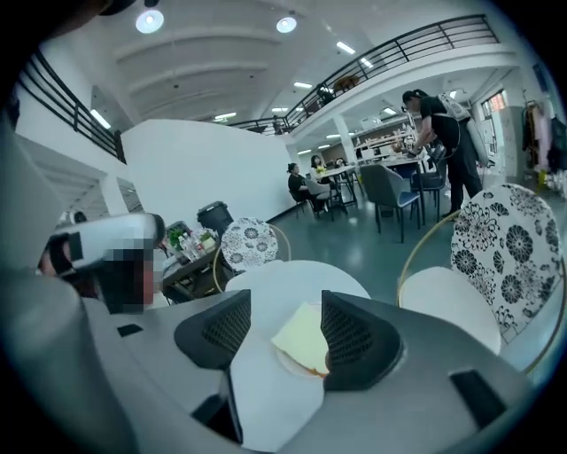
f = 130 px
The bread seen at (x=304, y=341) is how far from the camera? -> around 0.21m
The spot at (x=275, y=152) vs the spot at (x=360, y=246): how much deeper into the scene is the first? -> around 1.99m
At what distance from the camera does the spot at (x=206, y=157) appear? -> around 2.41m
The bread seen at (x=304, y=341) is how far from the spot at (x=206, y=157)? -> around 3.21m
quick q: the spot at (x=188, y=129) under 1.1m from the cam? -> no
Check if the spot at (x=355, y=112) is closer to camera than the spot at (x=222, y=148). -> no
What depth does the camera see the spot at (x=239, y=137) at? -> around 2.77m
